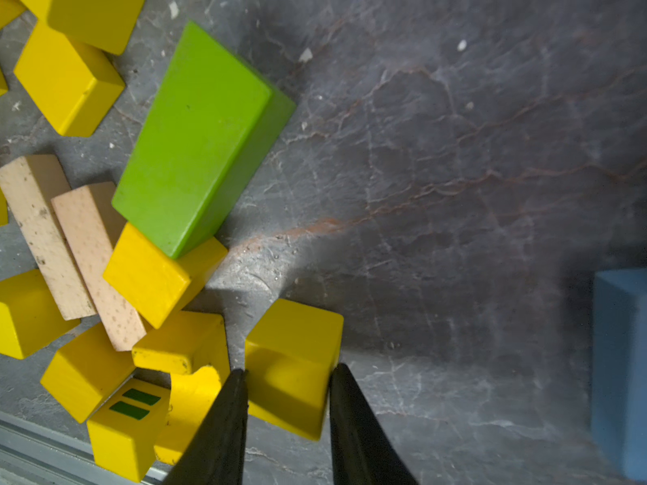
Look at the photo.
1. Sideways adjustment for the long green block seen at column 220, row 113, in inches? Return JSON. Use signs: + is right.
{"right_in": -0.7}
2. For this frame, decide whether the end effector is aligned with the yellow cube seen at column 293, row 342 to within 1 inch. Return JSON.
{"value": true}
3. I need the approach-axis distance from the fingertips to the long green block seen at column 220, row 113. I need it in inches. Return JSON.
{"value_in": 0.8}
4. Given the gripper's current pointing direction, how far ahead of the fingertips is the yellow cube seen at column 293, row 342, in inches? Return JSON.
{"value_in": 0.2}
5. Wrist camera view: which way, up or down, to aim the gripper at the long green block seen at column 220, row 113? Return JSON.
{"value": "up"}
